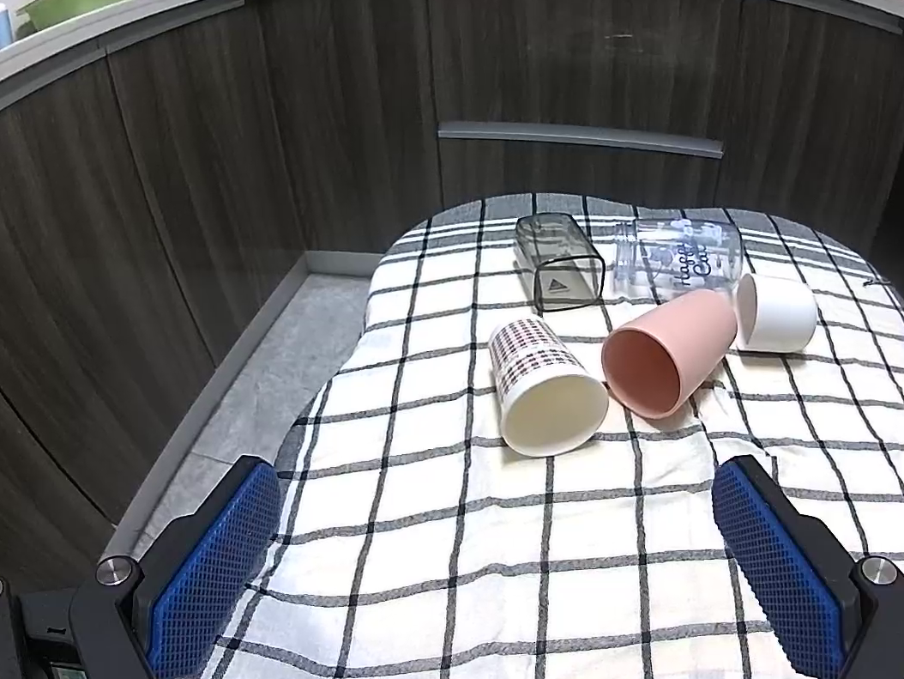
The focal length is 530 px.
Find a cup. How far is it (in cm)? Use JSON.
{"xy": [551, 400], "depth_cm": 33.7}
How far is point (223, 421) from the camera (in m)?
0.999
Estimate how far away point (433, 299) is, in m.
0.506
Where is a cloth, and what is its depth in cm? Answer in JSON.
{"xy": [470, 640], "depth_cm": 25.5}
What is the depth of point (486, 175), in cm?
111.3
